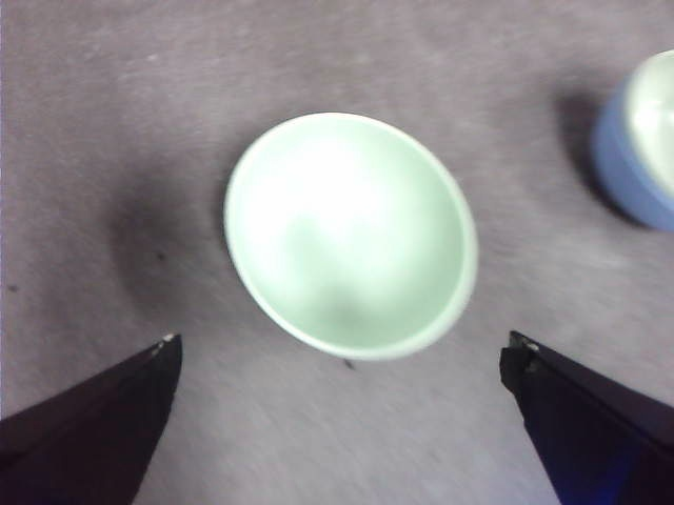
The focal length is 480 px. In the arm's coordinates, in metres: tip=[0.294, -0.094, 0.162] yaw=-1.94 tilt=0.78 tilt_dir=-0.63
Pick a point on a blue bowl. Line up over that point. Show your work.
Blue bowl: pixel (623, 169)
Going straight down, the gripper lands at: (277, 401)
Offset right in the image ≈ 0.235 m
Offset up in the image ≈ 0.161 m
Image right, in the arm's axes = (cos(yaw), sin(yaw)) = (cos(-1.94), sin(-1.94)) = (-0.361, -0.933)
Image up, in the arm's axes = (-sin(yaw), cos(yaw)) = (0.933, -0.361)
Move = offset right × image right + offset up × image up = 0.235 × (-0.361, -0.933) + 0.161 × (0.933, -0.361) = (0.065, -0.277) m
New position = tip + move = (0.294, -0.094) + (0.065, -0.277) = (0.359, -0.371) m
Length of the move = √(0.065² + (-0.277)²) = 0.285 m
Lined up to begin with (within 0.02 m)? 0.285 ≥ 0.02, so no
